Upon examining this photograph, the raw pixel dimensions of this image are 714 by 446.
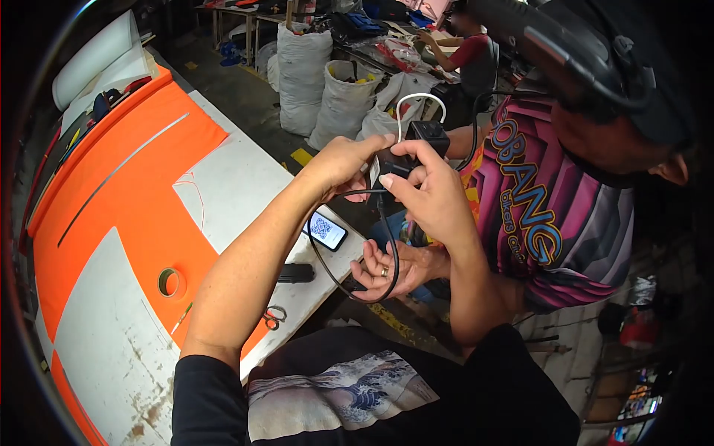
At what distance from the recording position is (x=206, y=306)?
190mm

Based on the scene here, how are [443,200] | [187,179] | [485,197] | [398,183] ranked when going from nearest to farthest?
1. [443,200]
2. [398,183]
3. [485,197]
4. [187,179]

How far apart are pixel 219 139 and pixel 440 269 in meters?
0.844

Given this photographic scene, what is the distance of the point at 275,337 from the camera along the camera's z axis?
1.673 ft

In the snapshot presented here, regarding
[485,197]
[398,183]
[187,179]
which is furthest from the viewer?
[187,179]

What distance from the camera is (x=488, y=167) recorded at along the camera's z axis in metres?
0.333

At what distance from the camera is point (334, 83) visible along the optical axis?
1138mm

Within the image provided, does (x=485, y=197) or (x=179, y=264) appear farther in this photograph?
(x=179, y=264)

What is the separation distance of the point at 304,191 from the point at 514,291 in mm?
425

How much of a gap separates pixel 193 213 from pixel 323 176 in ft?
1.912

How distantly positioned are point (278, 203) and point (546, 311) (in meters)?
0.449

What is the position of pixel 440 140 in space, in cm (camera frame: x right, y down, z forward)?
(11.2, -12.3, 29.4)

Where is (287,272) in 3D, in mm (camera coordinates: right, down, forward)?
(-187, 116, 563)

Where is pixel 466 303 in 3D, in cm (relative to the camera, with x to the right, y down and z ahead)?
(14.6, 10.5, 27.9)

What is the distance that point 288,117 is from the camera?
1.567 meters

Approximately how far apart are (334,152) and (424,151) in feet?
0.344

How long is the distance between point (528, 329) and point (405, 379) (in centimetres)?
168.5

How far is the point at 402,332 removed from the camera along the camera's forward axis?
4.465 feet

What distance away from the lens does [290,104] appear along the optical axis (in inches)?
57.80

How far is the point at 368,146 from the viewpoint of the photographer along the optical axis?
27.1 cm

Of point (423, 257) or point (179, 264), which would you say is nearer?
point (423, 257)

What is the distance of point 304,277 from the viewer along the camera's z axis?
1.898 feet

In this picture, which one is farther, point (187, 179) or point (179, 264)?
point (187, 179)
